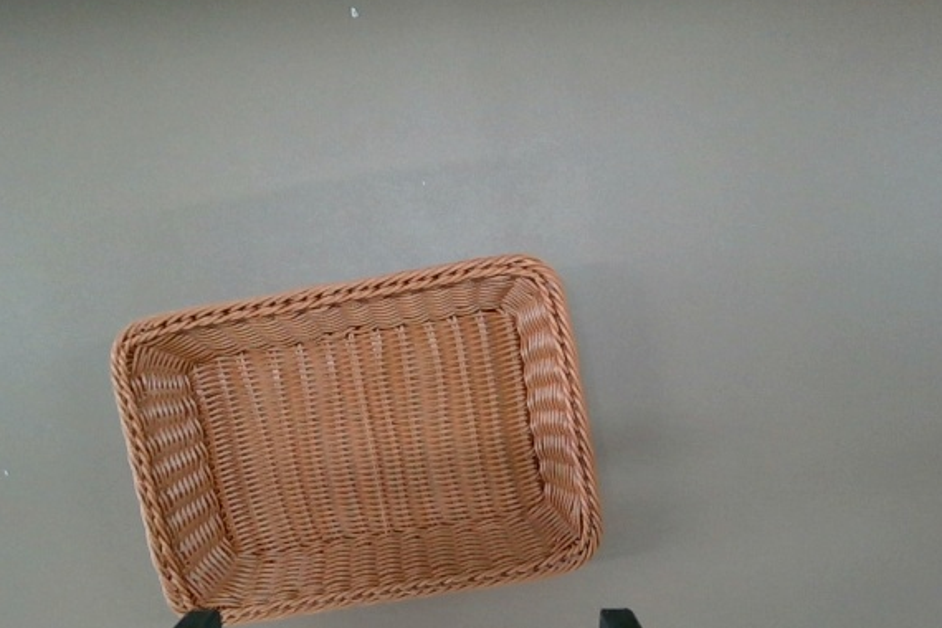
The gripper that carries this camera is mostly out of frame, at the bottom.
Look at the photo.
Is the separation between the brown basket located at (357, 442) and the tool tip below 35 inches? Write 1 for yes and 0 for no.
1
